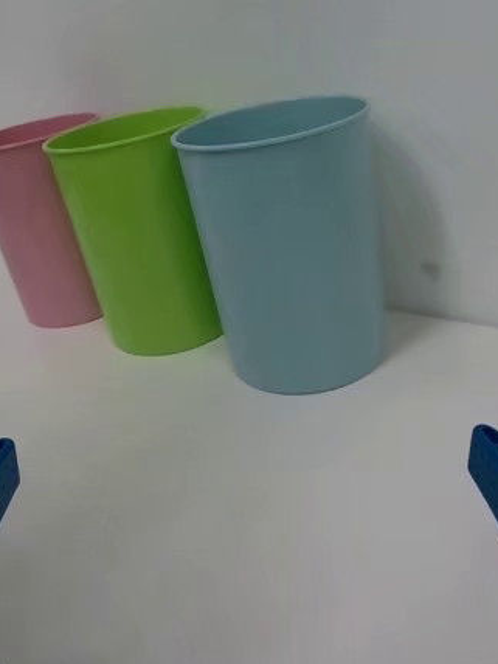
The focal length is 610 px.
What's the camera depth reading for the light blue bin at (289, 239)? Report lengths in meters.
Answer:
Around 0.460 m.
Guess how far pixel (379, 430) is from the lens. Report lengths in meters.
Answer:
Around 0.477 m.
the camera and the pink bin at (30, 219) less than 0.3 m apart? (yes/no)
Answer:
No.
Along the viewing direction, how far away is the lime green bin at (140, 228)? Report lengths in meters.
Answer:
Around 0.566 m.
whether pixel (11, 565) is farther from the viewer than pixel (390, 202)
(yes/no)
Answer:
No.
Work out how far pixel (284, 357) is from the camera's viewpoint. Report lengths in meters.
Answer:
Around 0.517 m.
